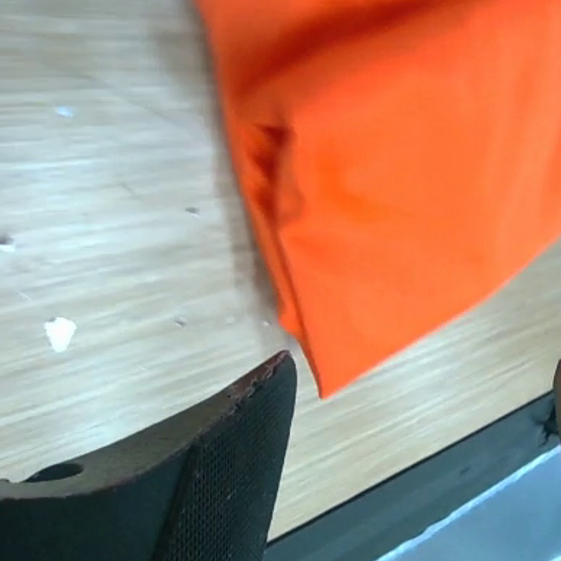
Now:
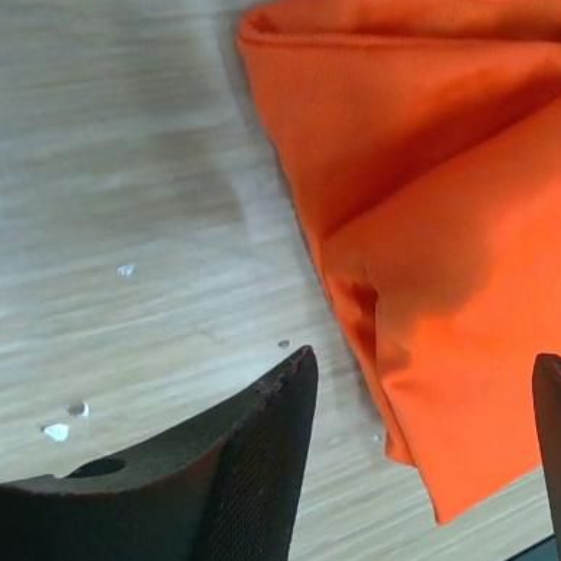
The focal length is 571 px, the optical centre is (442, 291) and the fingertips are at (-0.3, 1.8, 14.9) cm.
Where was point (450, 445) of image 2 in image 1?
[337, 310]
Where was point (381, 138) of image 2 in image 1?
[289, 22]
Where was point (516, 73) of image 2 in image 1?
out of view
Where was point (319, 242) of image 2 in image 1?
[237, 108]
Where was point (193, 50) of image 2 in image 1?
out of view
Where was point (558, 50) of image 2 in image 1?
out of view
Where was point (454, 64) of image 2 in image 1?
out of view
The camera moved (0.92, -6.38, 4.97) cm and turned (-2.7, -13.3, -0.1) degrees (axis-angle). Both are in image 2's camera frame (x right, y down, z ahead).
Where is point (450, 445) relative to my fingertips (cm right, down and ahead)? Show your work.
In image 1: (337, 310)
Lens distortion: small
Without the rotation = (337, 310) rotated by (2.7, 13.3, 0.1) degrees = (471, 283)
Disparity in y = 283 - 445 = -162 px
Pixels from centre = 283 - 291 = -8 px
Depth = (focal length * move down - pixels from centre * move ahead) / disparity = (571 * (-6.38) - (-8) * 4.97) / (-162) = (-3642.98 - (-39.76)) / (-162) = -3603.22 / (-162) = 22.2 cm
Right of the camera = (x - centre x) * depth / focal length = (450 - 442) * 22.2 / 571 = 0.3 cm
Down from the camera = (y - centre y) * depth / focal length = (445 - 291) * 22.2 / 571 = 6.0 cm
Offset = (right, down, depth) - fingertips = (0.3, 6.0, 22.2) - (-0.3, 1.8, 14.9) = (0.6, 4.2, 7.3) cm
Would closing now pinch that exact spot? no
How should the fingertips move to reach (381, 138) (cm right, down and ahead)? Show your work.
In image 1: (289, 22)
Lens distortion: small
Without the rotation = (289, 22) rotated by (2.7, 13.3, 0.1) degrees = (424, -2)
Disparity in y = -2 - 138 = -140 px
Pixels from centre = -2 - 291 = -293 px
Depth = (focal length * move down - pixels from centre * move ahead) / disparity = (571 * (-6.38) - (-293) * 4.97) / (-140) = (-3642.98 - (-1456.21)) / (-140) = -2186.77 / (-140) = 15.6 cm
Right of the camera = (x - centre x) * depth / focal length = (381 - 442) * 15.6 / 571 = -1.7 cm
Down from the camera = (y - centre y) * depth / focal length = (138 - 291) * 15.6 / 571 = -4.2 cm
Offset = (right, down, depth) - fingertips = (-1.7, -4.2, 15.6) - (-0.3, 1.8, 14.9) = (-1.4, -6.0, 0.7) cm
Would closing now pinch that exact spot? no
